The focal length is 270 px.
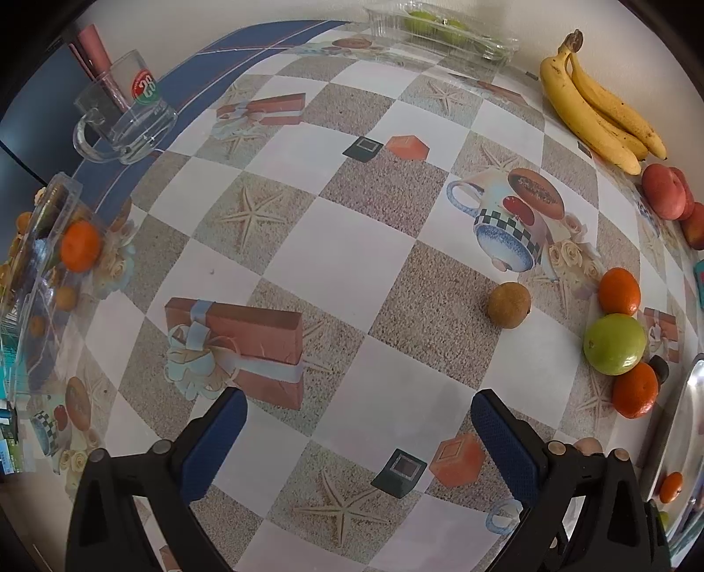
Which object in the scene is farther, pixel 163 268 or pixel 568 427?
pixel 163 268

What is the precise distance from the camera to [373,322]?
0.447 ft

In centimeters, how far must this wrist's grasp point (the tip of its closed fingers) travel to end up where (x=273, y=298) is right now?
6.1

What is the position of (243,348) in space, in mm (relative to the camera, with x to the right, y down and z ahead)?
(-60, 20, 134)

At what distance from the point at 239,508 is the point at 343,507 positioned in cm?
6.1

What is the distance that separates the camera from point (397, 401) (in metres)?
0.127

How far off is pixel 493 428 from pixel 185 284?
0.586ft

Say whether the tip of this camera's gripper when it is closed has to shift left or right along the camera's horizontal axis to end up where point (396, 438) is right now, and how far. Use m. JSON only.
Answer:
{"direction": "right", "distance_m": 0.020}

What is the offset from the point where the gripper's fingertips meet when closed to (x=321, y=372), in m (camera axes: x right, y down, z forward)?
(-0.017, -0.004, 0.000)

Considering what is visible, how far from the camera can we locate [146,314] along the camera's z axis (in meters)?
0.140

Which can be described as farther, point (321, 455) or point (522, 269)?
point (522, 269)

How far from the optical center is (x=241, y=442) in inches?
4.82

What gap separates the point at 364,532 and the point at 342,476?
0.126 feet

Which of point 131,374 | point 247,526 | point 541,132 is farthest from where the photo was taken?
point 541,132

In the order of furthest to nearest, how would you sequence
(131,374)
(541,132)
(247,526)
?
(541,132)
(131,374)
(247,526)

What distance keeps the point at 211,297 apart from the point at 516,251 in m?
0.186

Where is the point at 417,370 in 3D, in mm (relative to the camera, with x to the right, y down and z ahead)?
(30, 30, 130)

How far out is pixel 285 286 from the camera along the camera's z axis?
5.57 inches

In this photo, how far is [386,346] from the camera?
5.25 inches

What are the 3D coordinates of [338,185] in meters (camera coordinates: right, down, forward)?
(-0.011, -0.078, 0.157)

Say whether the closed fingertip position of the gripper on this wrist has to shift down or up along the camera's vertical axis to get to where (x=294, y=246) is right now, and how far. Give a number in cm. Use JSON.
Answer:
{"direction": "up", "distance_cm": 7.0}

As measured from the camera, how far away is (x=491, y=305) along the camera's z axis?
12.5cm

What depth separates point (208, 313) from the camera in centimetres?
13.9

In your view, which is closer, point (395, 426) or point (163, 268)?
point (395, 426)

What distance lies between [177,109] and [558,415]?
17.76 inches

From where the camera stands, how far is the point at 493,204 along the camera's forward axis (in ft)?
0.499

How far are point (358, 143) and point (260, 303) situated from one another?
0.420 feet
